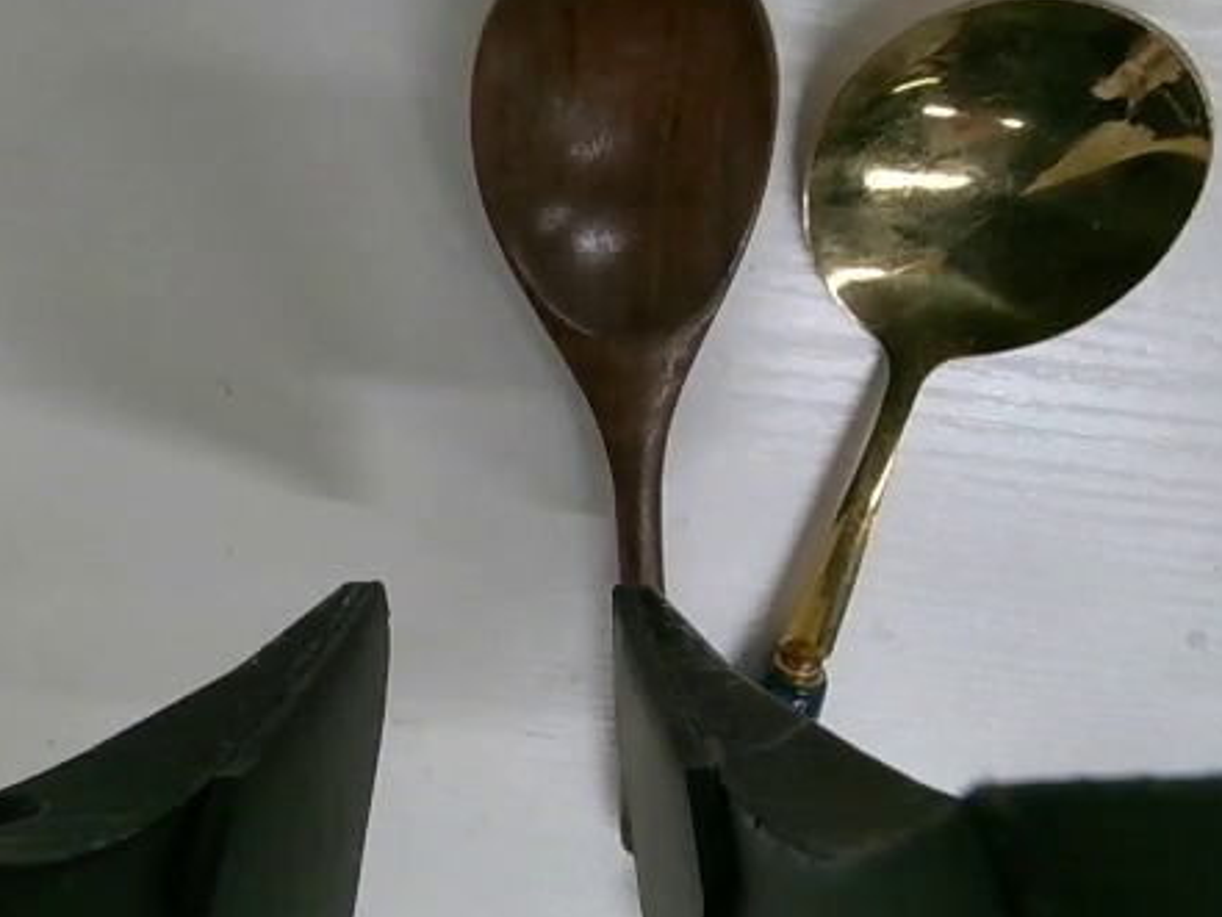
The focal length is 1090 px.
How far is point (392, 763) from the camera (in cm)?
19.7
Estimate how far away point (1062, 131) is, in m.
0.116
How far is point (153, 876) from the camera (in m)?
0.063
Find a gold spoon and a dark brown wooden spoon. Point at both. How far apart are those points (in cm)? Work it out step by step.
Gold spoon: pixel (1010, 167), depth ≈ 11.9 cm
Dark brown wooden spoon: pixel (627, 70), depth ≈ 10.7 cm
Gap in the image plane ≈ 4.4 cm
Depth gap = 11.9 − 10.7 = 1.2 cm
Total distance = √(gap in the image plane² + depth gap²) = √(4.4² + 1.2²) = 4.6 cm
